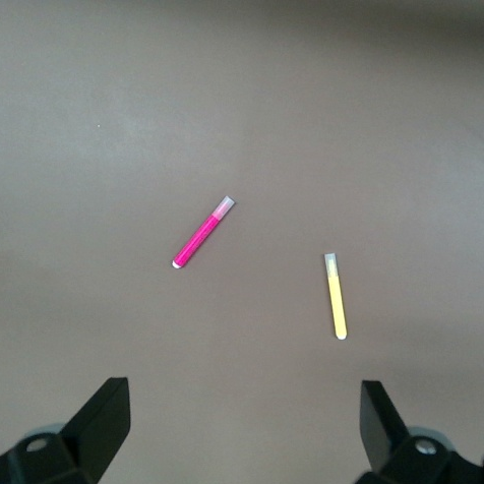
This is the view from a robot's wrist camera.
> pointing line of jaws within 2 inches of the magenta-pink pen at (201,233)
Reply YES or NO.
NO
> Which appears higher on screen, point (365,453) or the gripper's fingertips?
the gripper's fingertips
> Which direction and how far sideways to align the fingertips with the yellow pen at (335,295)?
right 4 inches
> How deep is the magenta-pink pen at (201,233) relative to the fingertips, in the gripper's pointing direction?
17 inches
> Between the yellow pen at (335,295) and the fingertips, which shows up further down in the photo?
the fingertips
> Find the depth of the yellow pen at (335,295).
24 inches
